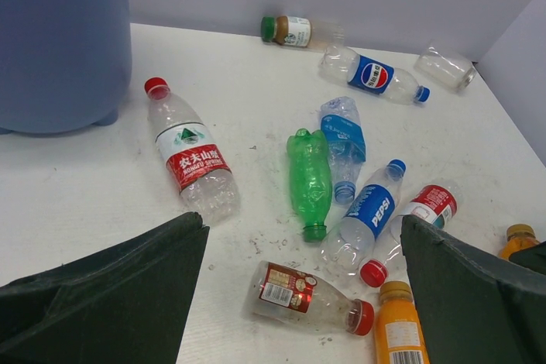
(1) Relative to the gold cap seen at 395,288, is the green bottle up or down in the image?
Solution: Up.
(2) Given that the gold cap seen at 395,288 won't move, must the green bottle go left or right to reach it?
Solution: Right.
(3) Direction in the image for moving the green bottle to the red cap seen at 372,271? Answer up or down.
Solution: Down.
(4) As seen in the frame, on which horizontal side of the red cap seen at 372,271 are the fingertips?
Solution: Left.
